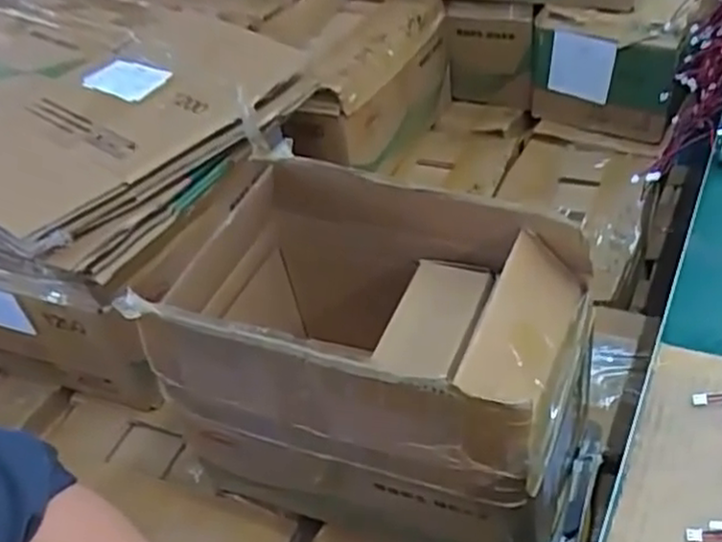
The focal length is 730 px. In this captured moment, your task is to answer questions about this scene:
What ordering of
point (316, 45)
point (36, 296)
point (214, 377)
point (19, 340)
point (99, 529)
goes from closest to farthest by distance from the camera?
point (99, 529) < point (214, 377) < point (36, 296) < point (19, 340) < point (316, 45)

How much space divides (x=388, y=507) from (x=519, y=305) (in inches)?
8.13

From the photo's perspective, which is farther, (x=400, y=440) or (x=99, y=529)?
(x=400, y=440)

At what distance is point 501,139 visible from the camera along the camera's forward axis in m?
1.222

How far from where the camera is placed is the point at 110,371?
83.7 cm

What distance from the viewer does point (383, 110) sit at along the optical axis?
108.8 centimetres

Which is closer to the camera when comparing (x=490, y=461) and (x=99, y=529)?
(x=99, y=529)

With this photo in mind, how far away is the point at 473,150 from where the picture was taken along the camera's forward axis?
1.231 m

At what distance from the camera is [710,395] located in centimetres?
43.3

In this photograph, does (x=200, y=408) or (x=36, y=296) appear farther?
(x=36, y=296)

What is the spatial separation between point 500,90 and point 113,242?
2.612 feet

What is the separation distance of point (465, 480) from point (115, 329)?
421 mm

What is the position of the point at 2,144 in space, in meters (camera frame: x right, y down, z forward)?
(-0.356, -0.122, 0.827)

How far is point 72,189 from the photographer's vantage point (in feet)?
2.425

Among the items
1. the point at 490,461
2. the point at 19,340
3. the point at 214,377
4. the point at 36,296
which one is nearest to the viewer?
the point at 490,461

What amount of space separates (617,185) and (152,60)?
0.657 meters

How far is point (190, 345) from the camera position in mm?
582

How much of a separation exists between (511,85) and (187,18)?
555 millimetres

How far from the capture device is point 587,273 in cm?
62.5

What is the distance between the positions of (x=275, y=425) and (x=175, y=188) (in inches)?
12.07

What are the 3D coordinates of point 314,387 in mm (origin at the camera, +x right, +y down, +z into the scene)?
(-31, 89, 546)

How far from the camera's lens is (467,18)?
1.231 meters

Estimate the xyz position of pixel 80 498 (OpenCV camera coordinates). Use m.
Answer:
(-0.138, 0.116, 0.381)
